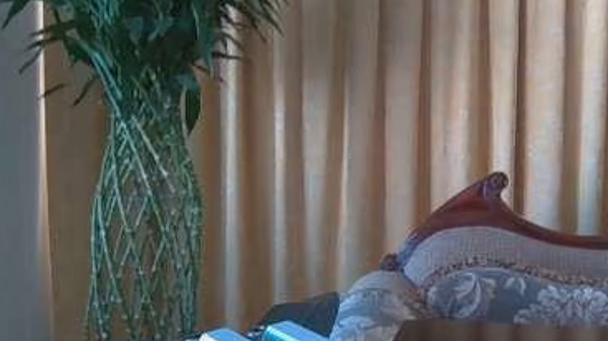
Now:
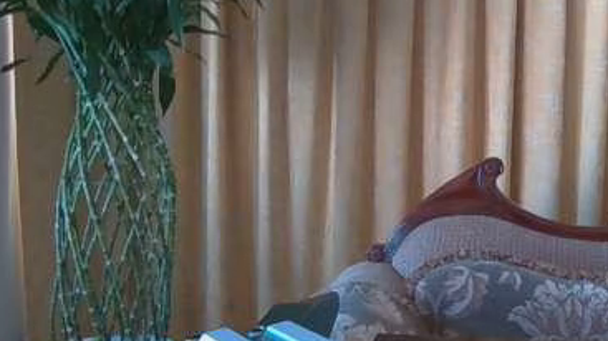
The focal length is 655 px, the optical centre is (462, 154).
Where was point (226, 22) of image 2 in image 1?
[246, 47]
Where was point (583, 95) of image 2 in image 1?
[582, 112]
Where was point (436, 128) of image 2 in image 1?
[443, 145]
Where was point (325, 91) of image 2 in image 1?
[338, 111]
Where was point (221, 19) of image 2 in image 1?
[242, 44]
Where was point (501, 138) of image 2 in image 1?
[505, 153]
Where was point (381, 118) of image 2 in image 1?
[391, 136]
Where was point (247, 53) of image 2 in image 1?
[264, 76]
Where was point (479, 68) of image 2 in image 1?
[483, 88]
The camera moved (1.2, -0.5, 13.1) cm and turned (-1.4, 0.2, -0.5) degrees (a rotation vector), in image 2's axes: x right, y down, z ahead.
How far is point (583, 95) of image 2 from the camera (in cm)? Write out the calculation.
Match in image 1: (582, 112)
Lens distortion: small
Corrected for the turn = (582, 112) rotated by (1.4, -0.2, 0.5) degrees = (580, 97)
Shift in x = 580 − 583 = -3 px, too small to triangulate
Depth ≈ 233.8 cm
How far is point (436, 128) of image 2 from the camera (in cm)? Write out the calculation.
Match in image 1: (443, 145)
Lens distortion: small
Corrected for the turn = (443, 145) rotated by (1.4, -0.2, 0.5) degrees = (441, 129)
Shift in x = 441 − 436 = 5 px, too small to triangulate
Depth ≈ 239.3 cm
